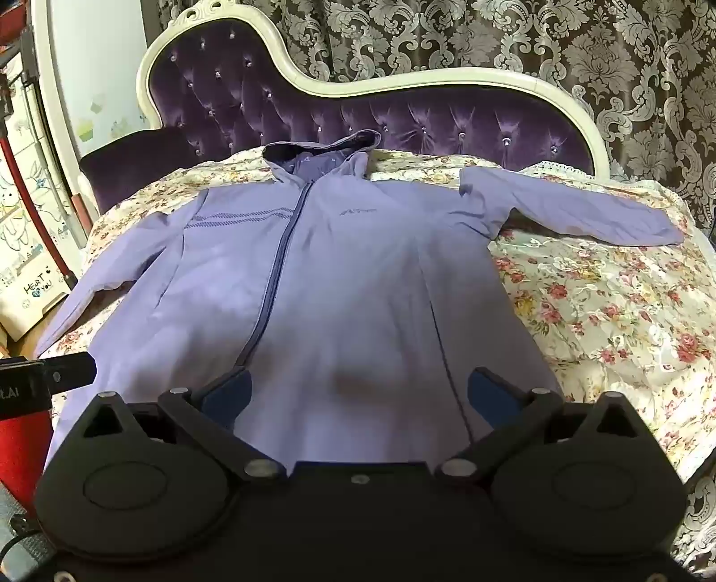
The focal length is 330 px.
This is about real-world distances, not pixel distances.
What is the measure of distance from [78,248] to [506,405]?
1528 millimetres

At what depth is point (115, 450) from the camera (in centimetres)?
5.0

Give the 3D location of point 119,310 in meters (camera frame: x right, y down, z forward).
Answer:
(-0.285, 0.019, 0.317)

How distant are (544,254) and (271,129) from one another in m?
0.794

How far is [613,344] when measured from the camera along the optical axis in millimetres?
249

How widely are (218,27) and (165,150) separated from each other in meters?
0.411

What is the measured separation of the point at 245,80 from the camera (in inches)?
30.44

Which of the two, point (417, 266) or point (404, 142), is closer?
point (417, 266)

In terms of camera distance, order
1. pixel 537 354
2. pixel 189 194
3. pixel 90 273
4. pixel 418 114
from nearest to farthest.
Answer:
pixel 537 354
pixel 90 273
pixel 189 194
pixel 418 114

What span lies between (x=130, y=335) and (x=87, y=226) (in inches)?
35.60

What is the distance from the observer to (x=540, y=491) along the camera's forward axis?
0.146 feet

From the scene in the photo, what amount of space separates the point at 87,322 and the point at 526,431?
0.531 m

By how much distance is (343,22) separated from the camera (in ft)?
1.978

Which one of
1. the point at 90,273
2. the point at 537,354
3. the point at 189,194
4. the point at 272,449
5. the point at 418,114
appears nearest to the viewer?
the point at 272,449

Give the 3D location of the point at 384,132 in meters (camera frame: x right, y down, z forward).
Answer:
(0.051, -0.376, 0.713)

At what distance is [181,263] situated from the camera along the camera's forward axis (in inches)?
14.90

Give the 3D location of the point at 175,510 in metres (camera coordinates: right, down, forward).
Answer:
(-0.031, 0.036, 0.041)

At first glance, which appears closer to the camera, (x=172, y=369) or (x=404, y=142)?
(x=172, y=369)

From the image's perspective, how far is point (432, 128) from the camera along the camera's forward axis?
65.0 cm

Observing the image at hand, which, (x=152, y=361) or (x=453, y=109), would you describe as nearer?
(x=152, y=361)

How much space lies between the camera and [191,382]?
0.755 ft

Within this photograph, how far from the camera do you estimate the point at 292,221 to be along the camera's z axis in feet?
1.380

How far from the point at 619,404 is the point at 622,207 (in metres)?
0.499
